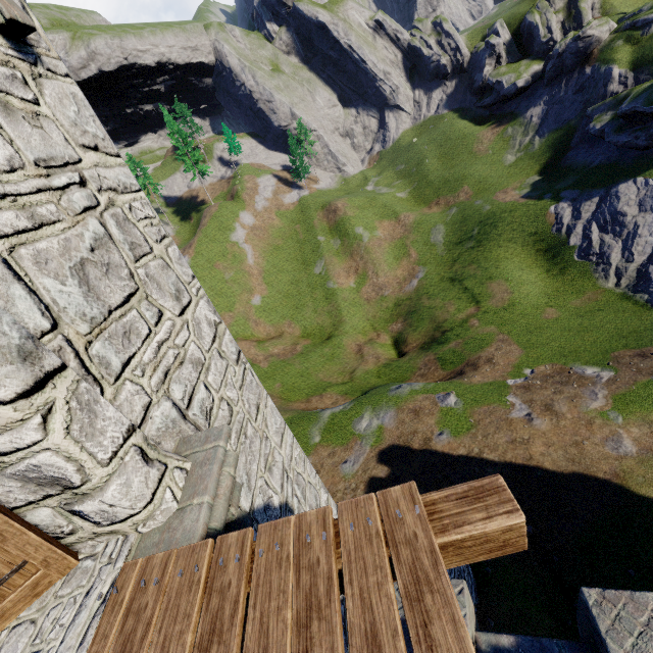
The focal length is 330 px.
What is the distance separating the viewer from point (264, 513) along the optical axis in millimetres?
4422

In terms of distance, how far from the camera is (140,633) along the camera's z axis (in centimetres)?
187

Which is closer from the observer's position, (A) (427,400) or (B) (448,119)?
(A) (427,400)

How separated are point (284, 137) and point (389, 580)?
8135 centimetres

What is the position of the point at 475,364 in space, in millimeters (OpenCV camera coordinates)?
(13928, 3565, 30422)

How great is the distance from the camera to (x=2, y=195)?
2.34 metres

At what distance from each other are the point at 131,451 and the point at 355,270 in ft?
165

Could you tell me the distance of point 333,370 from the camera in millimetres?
39031

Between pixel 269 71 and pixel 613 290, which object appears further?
pixel 269 71

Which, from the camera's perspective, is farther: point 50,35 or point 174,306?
point 50,35

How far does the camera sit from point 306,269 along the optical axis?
53.9m

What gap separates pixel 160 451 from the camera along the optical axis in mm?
2688

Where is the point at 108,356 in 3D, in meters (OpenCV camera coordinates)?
(-1.85, 0.25, 2.77)

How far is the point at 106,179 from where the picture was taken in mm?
3561

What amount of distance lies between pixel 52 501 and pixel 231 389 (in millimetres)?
2573

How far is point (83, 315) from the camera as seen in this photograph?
2654mm

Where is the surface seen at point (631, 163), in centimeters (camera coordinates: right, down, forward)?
(3291, -1759, 3528)

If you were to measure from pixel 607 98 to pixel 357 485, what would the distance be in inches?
2224

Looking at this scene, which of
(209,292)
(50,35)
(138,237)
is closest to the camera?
(138,237)

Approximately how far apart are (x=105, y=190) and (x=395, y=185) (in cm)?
6708

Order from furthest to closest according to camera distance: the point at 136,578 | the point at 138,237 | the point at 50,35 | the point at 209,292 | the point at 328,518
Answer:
the point at 50,35, the point at 209,292, the point at 138,237, the point at 136,578, the point at 328,518

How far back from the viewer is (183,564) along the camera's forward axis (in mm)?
2117

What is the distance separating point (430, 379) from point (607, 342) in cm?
1460
